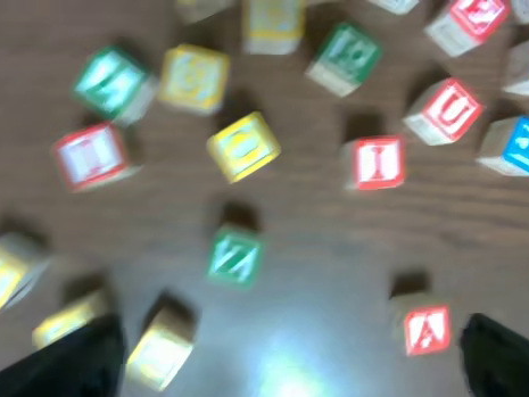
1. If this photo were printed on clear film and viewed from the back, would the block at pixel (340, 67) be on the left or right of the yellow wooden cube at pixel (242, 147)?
left
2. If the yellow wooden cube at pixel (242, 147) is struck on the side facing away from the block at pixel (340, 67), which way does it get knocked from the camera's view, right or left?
right
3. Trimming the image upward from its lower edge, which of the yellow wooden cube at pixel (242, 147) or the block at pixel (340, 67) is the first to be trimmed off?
the yellow wooden cube
